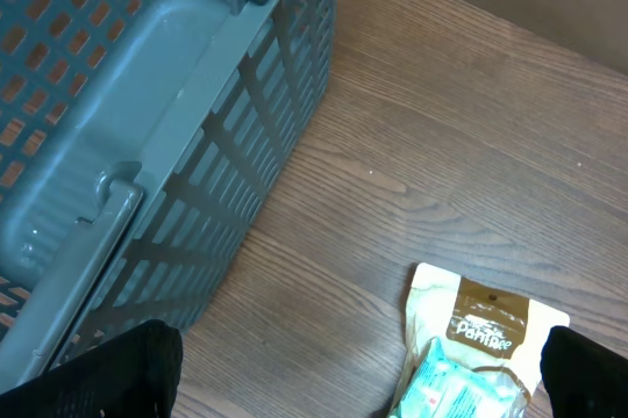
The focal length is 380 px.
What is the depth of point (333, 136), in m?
0.44
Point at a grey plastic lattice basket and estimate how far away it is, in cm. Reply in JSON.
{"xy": [152, 96], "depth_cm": 42.0}
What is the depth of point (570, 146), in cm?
43.6
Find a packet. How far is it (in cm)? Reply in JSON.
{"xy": [478, 326], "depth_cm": 35.0}
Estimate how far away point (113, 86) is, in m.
0.42
